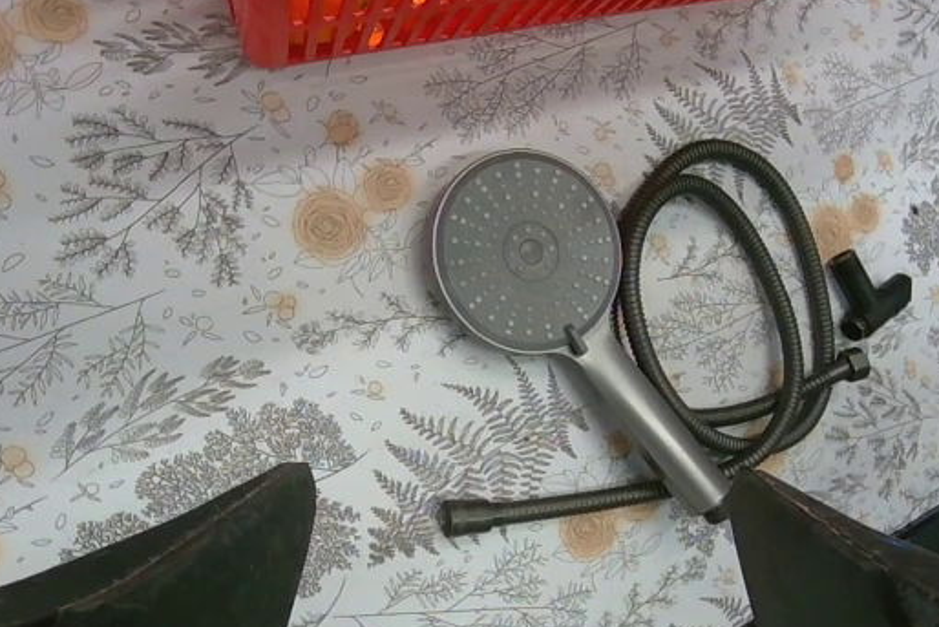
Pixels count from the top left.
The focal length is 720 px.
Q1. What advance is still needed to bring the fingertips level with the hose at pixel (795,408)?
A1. 222 millimetres

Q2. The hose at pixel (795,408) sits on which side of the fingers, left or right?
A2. Right

